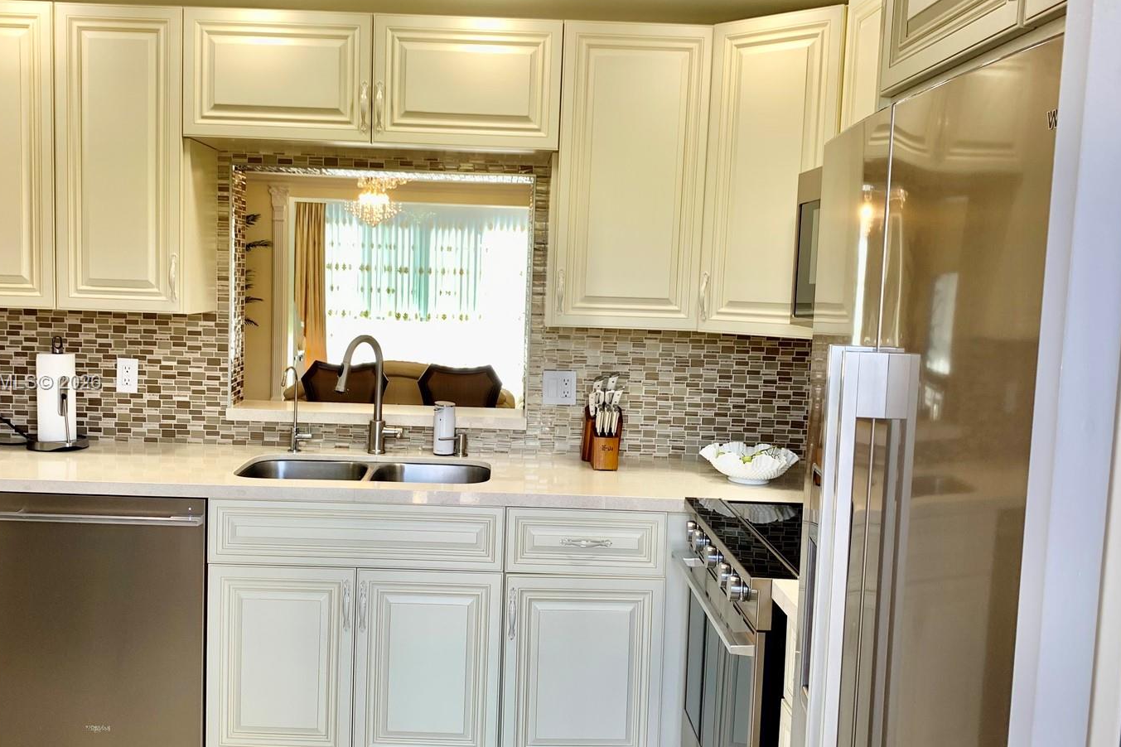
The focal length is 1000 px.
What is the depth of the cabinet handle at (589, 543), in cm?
279.7
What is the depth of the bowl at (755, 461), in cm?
308.0
